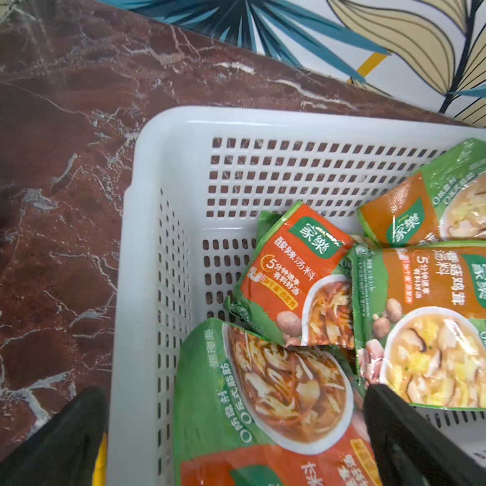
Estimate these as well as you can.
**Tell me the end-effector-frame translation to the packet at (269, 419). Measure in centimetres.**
Right by 1.9 cm, down by 6.1 cm and forward by 3.0 cm

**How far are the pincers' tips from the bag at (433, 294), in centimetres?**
~21.1 cm

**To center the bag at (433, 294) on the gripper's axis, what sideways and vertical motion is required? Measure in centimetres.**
Right by 16.5 cm and down by 5.1 cm

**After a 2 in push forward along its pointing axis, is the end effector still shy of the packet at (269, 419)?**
No

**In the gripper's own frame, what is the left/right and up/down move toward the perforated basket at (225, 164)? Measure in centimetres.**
Left by 0.7 cm and up by 4.2 cm

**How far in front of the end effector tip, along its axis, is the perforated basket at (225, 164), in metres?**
~0.153 m

